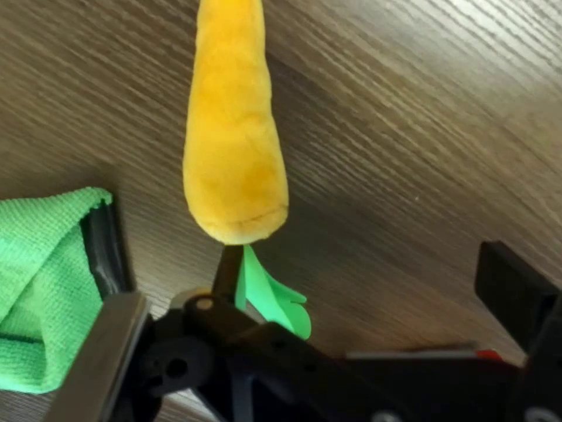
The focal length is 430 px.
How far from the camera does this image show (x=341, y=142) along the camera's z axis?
0.623ft

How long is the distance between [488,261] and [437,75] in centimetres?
8.1

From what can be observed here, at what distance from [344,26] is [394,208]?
0.274 ft

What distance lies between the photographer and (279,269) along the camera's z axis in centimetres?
21.3

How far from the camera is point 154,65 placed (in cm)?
17.6

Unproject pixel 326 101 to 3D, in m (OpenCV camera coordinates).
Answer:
(0.019, -0.047, 0.183)

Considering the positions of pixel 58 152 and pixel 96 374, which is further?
pixel 58 152

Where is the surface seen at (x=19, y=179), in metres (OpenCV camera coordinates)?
(-0.115, -0.014, 0.193)

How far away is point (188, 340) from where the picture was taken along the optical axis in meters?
0.110

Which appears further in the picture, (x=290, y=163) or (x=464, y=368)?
(x=290, y=163)

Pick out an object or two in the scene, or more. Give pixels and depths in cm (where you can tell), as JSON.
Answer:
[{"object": "yellow-orange carrot toy", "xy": [234, 158], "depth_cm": 15.4}, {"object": "drawer", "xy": [489, 353]}]

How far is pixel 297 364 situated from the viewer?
84 millimetres

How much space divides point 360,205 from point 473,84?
7.1 cm

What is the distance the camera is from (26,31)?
0.171 meters

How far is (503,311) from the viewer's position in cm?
14.0

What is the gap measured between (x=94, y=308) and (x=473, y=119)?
196 millimetres

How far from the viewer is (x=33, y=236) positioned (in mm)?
183

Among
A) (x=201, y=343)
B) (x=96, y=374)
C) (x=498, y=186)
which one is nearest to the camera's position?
(x=96, y=374)
